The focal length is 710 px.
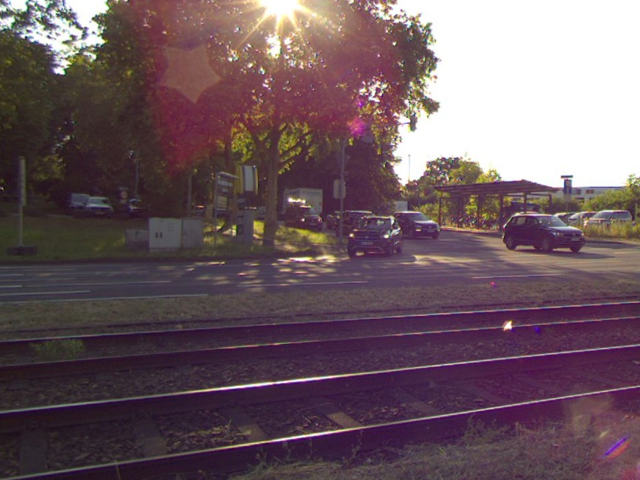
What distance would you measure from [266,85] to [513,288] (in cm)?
2810

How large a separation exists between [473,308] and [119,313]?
16.3 feet

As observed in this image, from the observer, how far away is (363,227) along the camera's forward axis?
28.7 m

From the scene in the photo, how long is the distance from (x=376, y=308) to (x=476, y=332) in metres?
2.36

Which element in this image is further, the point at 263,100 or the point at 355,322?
the point at 263,100

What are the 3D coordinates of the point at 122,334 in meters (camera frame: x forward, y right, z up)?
(9.09, -2.29, -1.07)

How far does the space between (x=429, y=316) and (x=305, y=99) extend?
28.8 meters

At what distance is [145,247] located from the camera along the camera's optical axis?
89.1ft

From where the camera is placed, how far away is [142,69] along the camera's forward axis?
40.8m

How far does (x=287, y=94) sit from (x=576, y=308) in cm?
3383

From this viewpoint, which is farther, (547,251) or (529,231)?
(529,231)

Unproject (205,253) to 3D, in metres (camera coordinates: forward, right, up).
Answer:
(27.23, -4.05, -0.45)

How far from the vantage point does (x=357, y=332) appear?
9568mm

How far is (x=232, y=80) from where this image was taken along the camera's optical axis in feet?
123

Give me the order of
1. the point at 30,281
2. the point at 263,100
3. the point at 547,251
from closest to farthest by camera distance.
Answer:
the point at 30,281
the point at 547,251
the point at 263,100

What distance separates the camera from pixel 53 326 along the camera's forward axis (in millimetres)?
9503

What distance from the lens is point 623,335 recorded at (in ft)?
27.8

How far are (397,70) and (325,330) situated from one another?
28.7 metres

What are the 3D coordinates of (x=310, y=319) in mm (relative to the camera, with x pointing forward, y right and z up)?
(9884, -88, -1034)

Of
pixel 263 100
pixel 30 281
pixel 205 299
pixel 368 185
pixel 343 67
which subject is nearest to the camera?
pixel 205 299

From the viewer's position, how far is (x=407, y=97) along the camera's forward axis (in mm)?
45928

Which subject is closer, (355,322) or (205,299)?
(355,322)

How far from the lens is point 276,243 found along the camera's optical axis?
1179 inches
